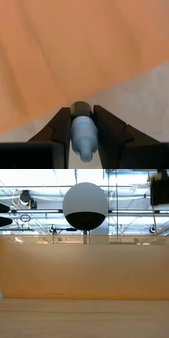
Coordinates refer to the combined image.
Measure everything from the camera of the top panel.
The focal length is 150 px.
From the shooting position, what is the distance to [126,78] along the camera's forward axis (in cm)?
17.3

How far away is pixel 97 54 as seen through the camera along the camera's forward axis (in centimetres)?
17.8

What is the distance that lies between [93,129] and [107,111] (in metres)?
0.017

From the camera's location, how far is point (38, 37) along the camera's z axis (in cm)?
18.6

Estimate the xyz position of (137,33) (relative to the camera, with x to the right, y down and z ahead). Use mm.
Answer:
(58, -57, 175)

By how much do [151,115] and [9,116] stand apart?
166 mm

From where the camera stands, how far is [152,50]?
17.3 cm

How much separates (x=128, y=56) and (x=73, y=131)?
0.122 m

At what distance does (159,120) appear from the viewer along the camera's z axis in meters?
0.167

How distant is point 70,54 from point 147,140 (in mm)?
138

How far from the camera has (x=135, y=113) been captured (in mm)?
169

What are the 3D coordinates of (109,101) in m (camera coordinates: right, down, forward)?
(0.026, 0.019, 0.173)

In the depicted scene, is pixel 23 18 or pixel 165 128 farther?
pixel 23 18

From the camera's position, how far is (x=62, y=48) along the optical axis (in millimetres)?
182

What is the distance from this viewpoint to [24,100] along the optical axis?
0.597ft

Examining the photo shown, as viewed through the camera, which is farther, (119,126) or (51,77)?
(51,77)

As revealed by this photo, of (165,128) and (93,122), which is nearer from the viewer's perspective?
(93,122)
